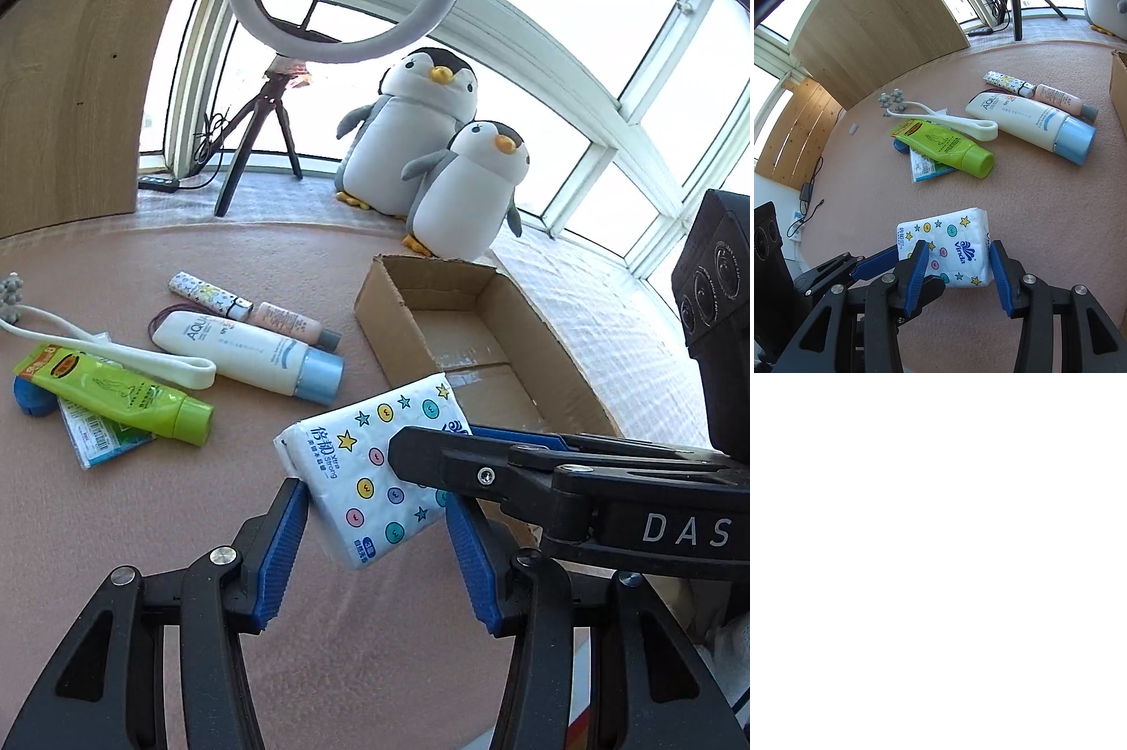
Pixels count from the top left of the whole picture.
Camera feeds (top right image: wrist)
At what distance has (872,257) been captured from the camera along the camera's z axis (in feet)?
0.46

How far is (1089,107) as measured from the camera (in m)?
0.12

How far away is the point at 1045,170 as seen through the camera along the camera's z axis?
14.0 centimetres

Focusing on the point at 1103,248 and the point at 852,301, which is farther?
the point at 1103,248

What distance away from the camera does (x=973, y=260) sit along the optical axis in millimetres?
105

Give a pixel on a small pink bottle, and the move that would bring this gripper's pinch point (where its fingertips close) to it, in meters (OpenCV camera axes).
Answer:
(1060,99), offset (0.106, -0.139, 0.009)

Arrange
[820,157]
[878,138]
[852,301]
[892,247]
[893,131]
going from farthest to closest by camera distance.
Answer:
[820,157] → [878,138] → [893,131] → [892,247] → [852,301]

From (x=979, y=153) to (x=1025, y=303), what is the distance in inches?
5.04

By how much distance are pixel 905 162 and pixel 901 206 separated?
0.07m

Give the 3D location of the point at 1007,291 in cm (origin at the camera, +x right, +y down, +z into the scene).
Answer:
(3.0, 4.9, 6.7)

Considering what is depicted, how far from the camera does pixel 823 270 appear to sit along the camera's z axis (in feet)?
0.42

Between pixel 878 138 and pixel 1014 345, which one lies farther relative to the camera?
pixel 878 138

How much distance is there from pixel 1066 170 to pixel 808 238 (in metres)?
0.65

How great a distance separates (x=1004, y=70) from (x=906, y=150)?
0.633ft

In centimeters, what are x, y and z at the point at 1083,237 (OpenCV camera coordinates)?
(11.4, 3.9, 10.2)

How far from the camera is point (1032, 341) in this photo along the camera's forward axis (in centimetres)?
3.5

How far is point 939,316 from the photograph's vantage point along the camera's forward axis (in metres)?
0.15

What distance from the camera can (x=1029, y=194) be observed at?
14.2 centimetres
